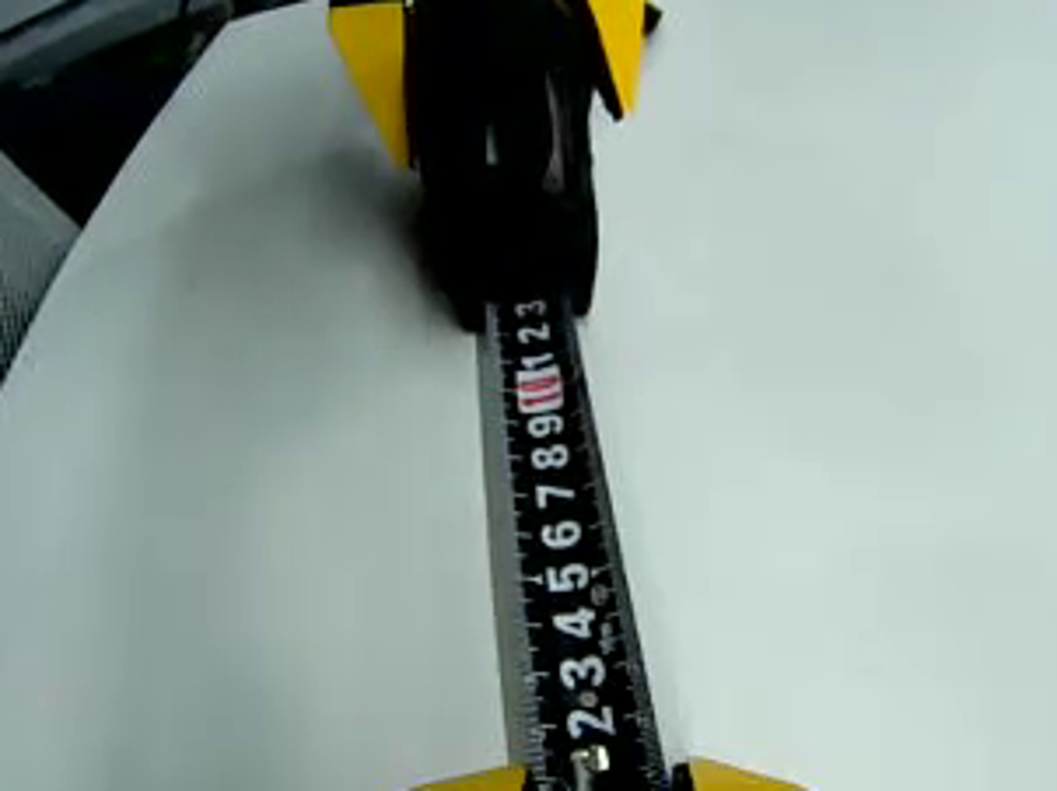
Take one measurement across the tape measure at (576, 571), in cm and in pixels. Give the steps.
Real span: about 2.6 cm
Opposite edges: (498, 588), (621, 562)
Apparent span = sqrt((621 - 498)^2 + (588 - 562)^2) = 126 px
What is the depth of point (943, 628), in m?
0.14
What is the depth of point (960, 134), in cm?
26.7
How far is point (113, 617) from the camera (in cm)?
14.4
